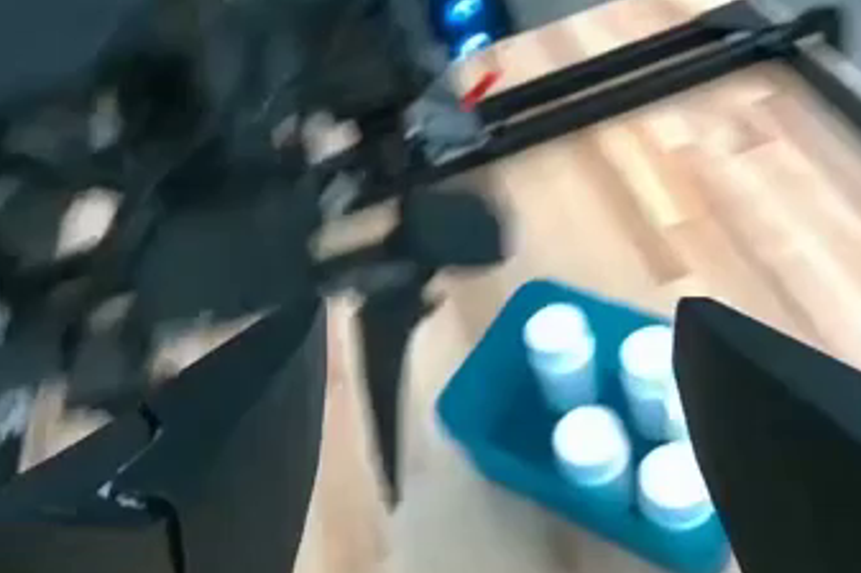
The TCP must translate sideways to align with the white bottle cap at (675, 500), by 10.9 centimeters to the right.
Ignoring sideways offset, the white bottle cap at (675, 500) is ahead of the fingertips along the tool axis by 24.8 centimeters.
